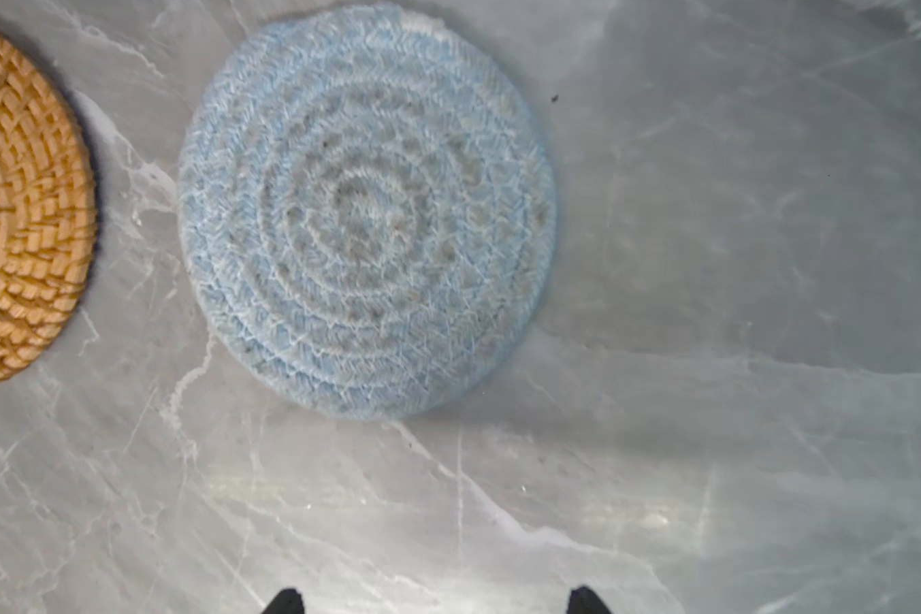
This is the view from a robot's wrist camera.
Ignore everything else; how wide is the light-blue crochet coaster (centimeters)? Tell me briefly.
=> The light-blue crochet coaster is roughly 11 cm across.
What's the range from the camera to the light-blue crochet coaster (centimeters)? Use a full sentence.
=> By my estimate, the light-blue crochet coaster is 13 cm from the camera.
